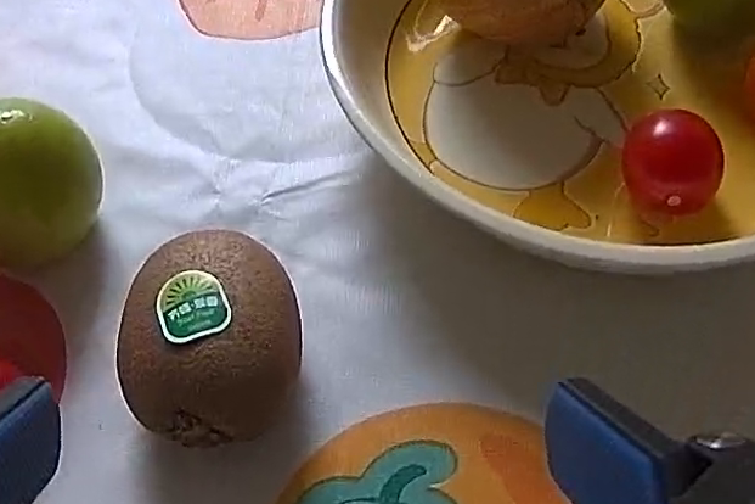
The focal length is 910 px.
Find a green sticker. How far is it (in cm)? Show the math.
Location: (193, 307)
Edge pixels: (156, 317), (229, 294)
Size in pixels = sqrt((229 - 156)**2 + (317 - 294)**2) = 77 px
True size ~ 2.0 cm
Distance from the camera = focal length * true size / size in pixels = 910 * 2.0 / 77 = 23.6 cm
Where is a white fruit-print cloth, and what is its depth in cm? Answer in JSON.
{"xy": [441, 280], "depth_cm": 26.5}
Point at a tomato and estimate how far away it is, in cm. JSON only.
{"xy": [672, 157], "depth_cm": 24.6}
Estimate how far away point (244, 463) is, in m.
0.24
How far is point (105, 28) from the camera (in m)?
0.36
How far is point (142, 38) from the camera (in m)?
0.36
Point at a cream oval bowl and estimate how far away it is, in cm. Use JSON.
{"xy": [356, 85], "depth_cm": 27.7}
